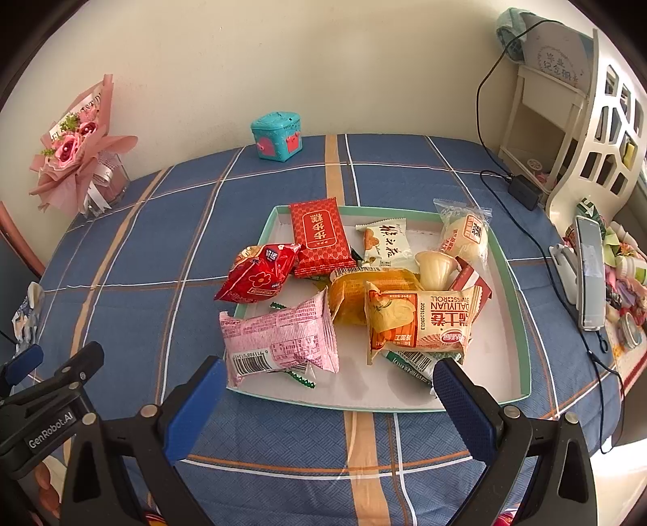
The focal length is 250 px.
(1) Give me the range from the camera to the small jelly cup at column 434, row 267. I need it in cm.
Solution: Approximately 23.7 centimetres
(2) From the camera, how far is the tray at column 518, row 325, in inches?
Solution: Approximately 8.1 inches
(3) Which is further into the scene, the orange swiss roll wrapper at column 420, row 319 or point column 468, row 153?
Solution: Point column 468, row 153
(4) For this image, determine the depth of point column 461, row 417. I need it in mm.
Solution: Approximately 73 millimetres
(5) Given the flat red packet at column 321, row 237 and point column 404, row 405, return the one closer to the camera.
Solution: Point column 404, row 405
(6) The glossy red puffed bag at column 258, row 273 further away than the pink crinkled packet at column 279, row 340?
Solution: Yes
